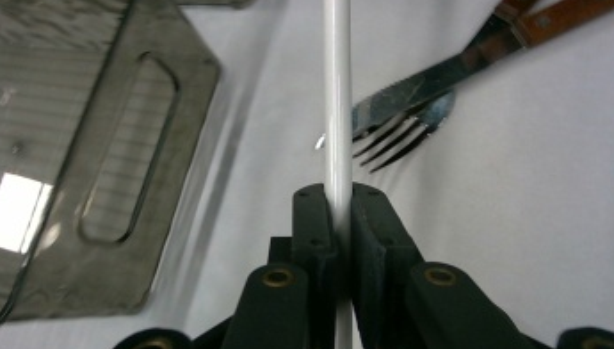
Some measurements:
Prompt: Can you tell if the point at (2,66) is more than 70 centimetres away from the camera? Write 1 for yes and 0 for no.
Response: 0

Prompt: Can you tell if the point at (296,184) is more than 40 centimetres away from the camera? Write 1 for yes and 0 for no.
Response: 0

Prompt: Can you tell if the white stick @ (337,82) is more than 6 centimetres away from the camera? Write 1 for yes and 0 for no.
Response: 1

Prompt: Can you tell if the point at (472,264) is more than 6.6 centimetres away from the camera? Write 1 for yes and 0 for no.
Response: 1

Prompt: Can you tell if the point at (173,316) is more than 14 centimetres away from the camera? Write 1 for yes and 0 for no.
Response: 1

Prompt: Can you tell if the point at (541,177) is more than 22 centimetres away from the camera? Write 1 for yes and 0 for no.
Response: 0

